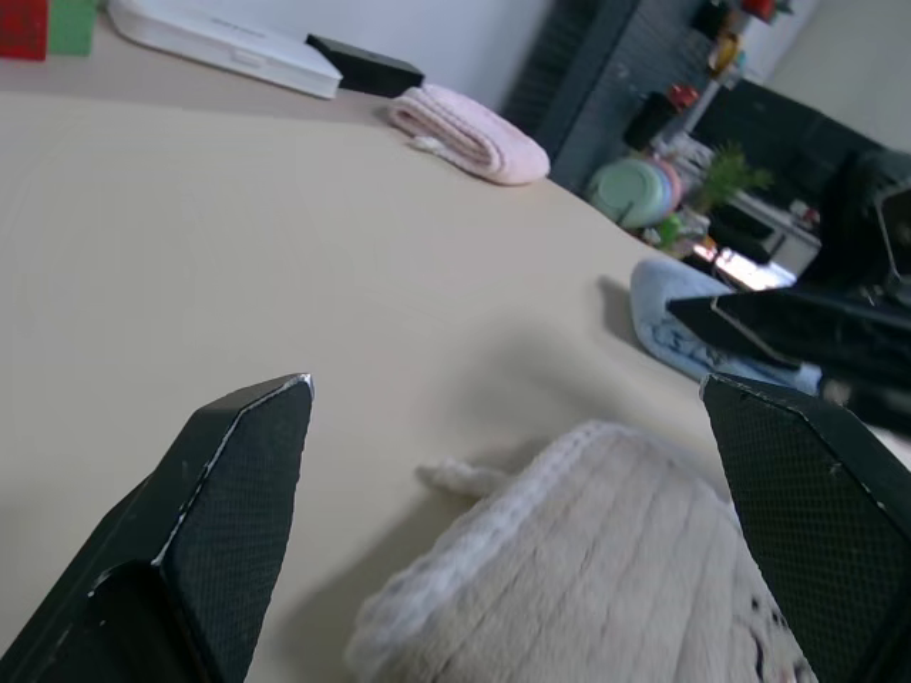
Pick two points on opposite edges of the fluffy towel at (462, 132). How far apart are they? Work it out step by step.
Actual size: about 19.1 cm
Edges: (396, 99), (545, 174)
Size in pixels = sqrt((545 - 396)^2 + (174 - 99)^2) = 167 px
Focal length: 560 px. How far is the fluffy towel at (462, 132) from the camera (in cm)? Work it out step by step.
Distance = focal length * actual size / size in pixels = 560 * 19.1 / 167 = 64.0 cm
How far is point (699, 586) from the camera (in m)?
0.18
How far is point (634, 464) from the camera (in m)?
0.21
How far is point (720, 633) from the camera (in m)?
0.17
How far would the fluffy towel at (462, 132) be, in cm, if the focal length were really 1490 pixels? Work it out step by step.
Distance = focal length * actual size / size in pixels = 1490 * 19.1 / 167 = 170.4 cm
